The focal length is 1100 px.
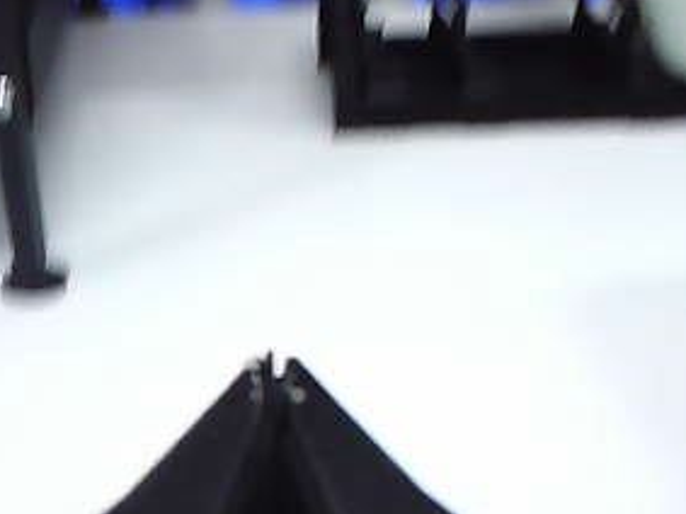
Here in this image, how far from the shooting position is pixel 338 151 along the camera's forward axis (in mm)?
580

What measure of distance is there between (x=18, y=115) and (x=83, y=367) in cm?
9.9

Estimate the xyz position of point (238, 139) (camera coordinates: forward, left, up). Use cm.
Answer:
(59.0, 5.6, 6.4)

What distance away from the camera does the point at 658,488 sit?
0.373m

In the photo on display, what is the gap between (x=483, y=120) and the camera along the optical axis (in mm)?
603

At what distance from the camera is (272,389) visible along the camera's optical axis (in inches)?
4.71

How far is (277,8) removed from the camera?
0.780 m

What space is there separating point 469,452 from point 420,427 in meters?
0.020

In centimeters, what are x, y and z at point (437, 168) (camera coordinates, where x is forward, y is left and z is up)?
(56.6, -4.8, 4.6)

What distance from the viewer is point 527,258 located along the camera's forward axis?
493 mm

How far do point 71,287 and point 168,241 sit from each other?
5.4cm

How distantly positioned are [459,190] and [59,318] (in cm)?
20.8

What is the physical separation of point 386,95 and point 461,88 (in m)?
0.043

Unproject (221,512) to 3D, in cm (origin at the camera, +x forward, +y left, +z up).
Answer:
(9.3, 1.0, -2.1)

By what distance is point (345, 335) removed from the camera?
43.9cm

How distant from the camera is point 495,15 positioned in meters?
0.777

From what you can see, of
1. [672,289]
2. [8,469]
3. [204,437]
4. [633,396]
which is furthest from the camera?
[672,289]

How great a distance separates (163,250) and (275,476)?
0.387 metres

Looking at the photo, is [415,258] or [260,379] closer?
[260,379]

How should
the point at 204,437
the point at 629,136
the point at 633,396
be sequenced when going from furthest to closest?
the point at 629,136 → the point at 633,396 → the point at 204,437

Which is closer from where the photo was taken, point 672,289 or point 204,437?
point 204,437

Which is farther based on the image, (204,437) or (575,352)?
(575,352)

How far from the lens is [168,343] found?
1.420ft
